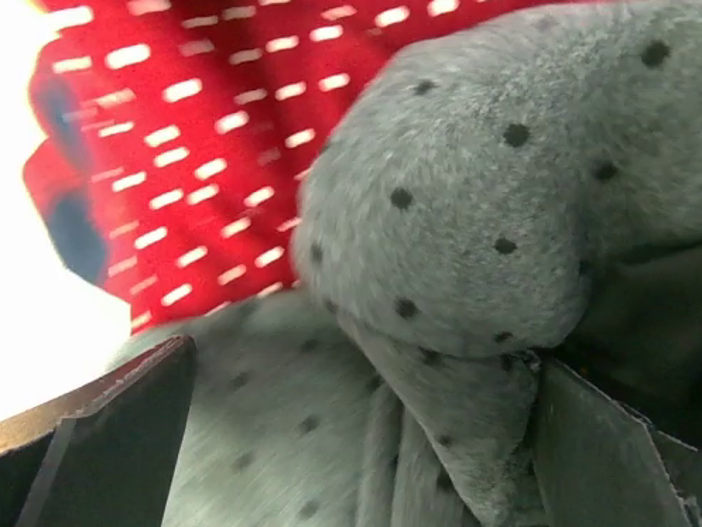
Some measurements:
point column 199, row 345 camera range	15.3 cm.
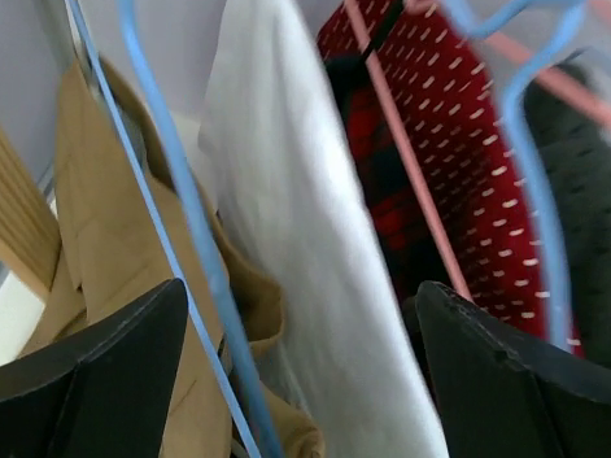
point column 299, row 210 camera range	28.6 cm.
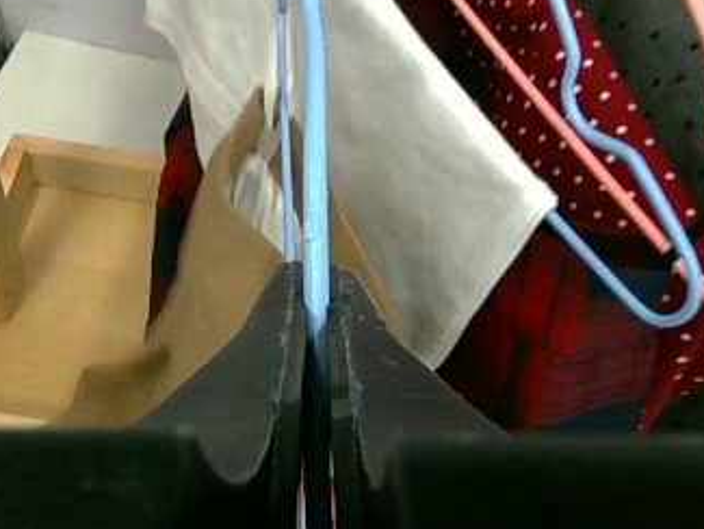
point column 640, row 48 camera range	38.3 cm.
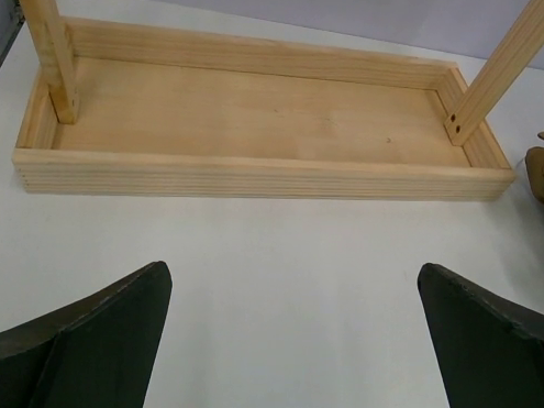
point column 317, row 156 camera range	55.4 cm.
